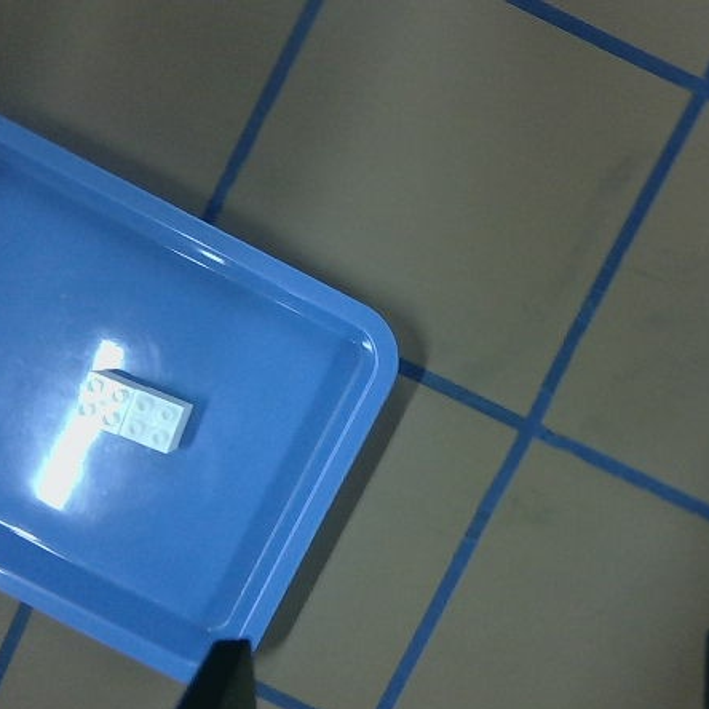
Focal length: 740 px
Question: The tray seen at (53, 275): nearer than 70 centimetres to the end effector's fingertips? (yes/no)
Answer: Yes

